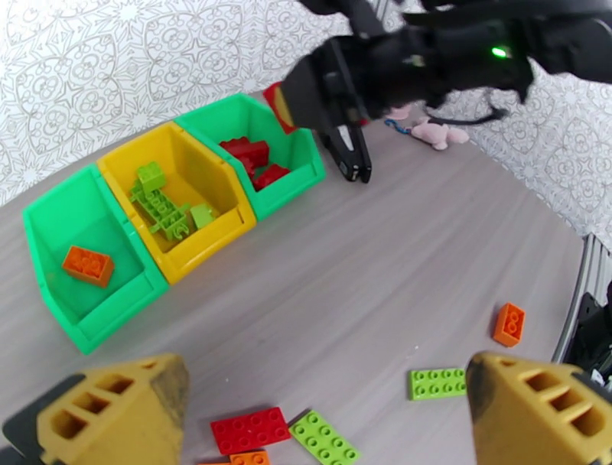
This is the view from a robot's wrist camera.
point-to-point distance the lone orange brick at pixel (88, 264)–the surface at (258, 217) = 20.9 centimeters.
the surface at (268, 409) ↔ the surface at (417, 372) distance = 14.9 centimeters.
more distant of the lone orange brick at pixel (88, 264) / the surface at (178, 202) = The surface at (178, 202).
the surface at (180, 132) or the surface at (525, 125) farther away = The surface at (525, 125).
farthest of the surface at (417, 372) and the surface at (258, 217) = The surface at (258, 217).
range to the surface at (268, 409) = 23.6 centimeters.
